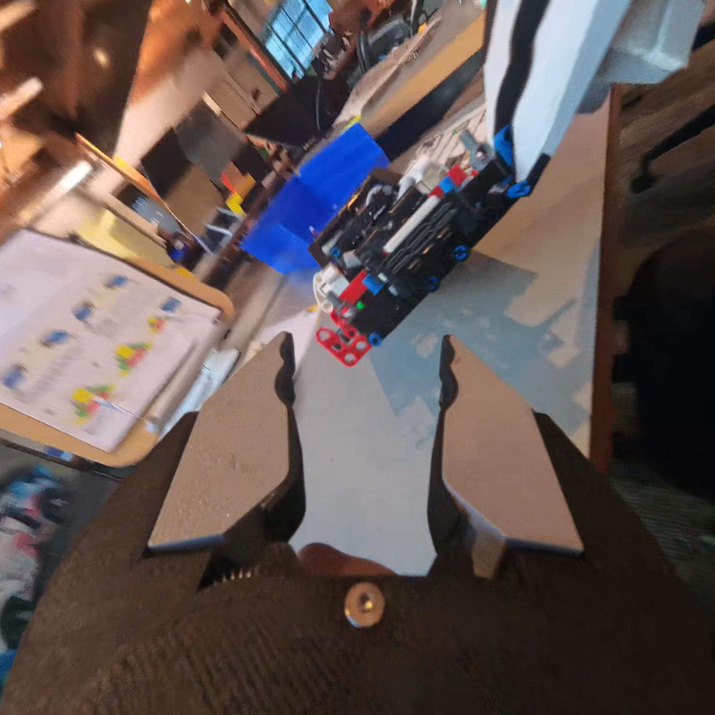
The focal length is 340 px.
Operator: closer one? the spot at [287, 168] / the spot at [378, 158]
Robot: the spot at [378, 158]
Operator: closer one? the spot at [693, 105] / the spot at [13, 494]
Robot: the spot at [13, 494]
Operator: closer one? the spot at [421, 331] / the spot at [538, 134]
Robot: the spot at [538, 134]
